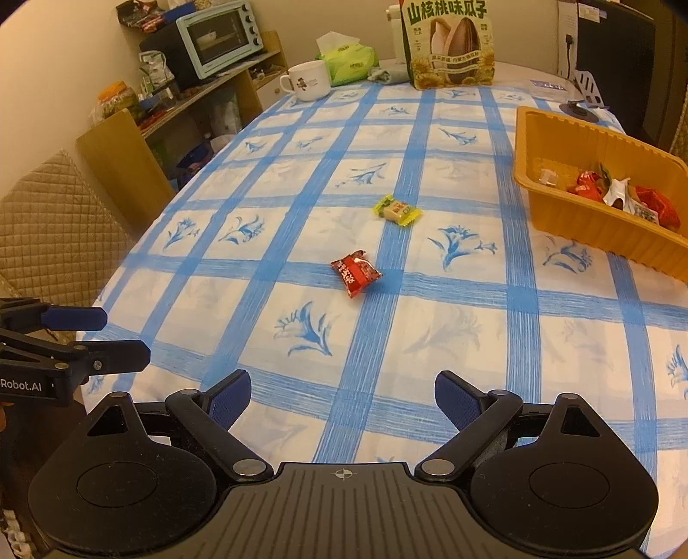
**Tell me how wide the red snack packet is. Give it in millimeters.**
28 millimetres

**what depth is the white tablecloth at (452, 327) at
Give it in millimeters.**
240 millimetres

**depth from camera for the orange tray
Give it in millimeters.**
225 millimetres

